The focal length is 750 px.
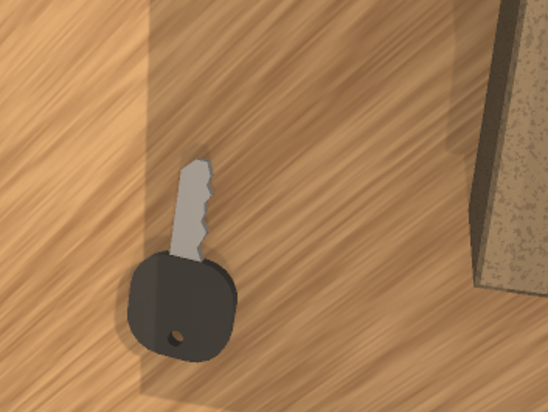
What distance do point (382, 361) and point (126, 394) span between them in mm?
65

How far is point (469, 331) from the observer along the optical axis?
6.42 inches

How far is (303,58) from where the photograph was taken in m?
0.159

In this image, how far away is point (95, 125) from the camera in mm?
173

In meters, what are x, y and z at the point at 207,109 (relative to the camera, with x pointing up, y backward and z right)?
(0.021, -0.166, -0.015)

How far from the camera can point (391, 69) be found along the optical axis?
0.155 meters

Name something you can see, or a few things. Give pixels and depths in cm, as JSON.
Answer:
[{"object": "key", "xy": [183, 283], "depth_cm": 17.3}]

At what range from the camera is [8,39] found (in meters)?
0.173

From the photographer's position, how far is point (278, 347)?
6.87 inches

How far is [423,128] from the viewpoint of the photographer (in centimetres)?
15.6

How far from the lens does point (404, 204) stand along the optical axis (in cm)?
16.0

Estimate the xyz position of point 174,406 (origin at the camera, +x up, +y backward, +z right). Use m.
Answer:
(-0.050, -0.185, -0.025)
